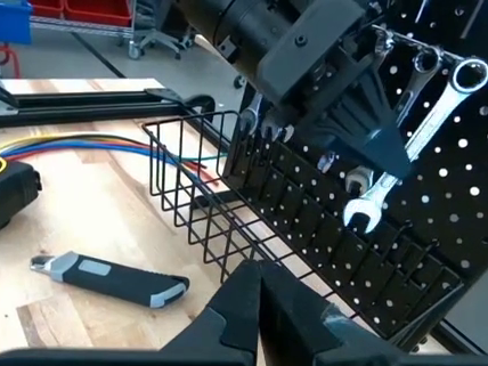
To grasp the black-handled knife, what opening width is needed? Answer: Approx. 3.0 centimeters
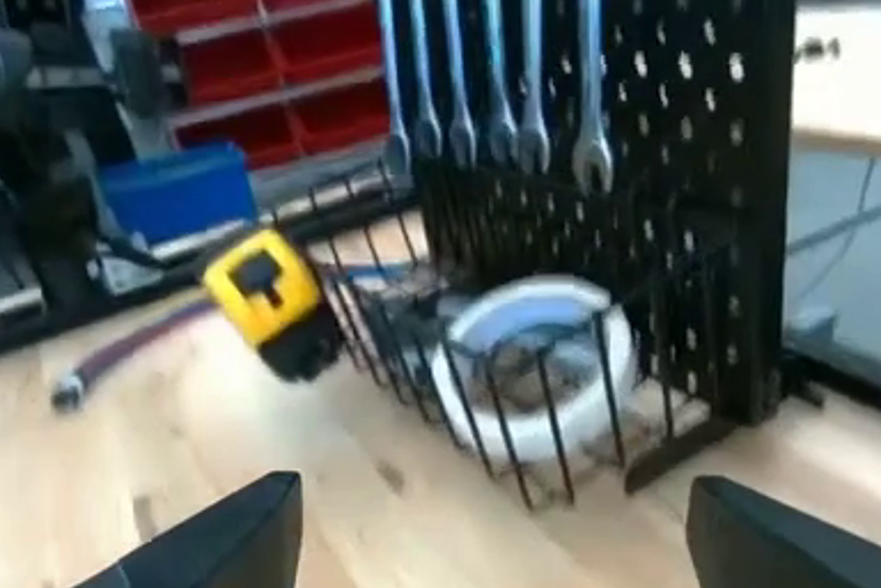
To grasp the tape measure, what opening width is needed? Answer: Approx. 5.2 centimeters
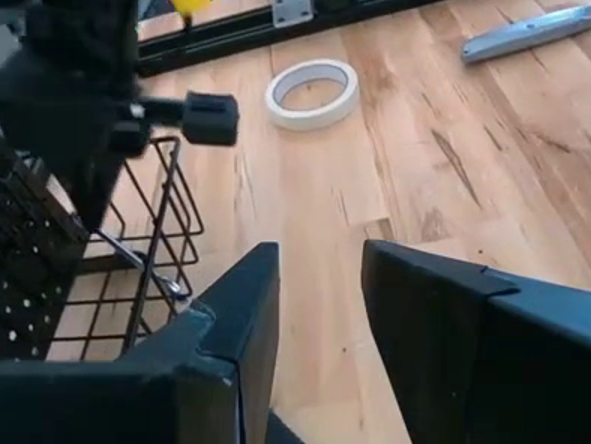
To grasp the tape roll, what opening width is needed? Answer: Approx. 10.1 centimeters
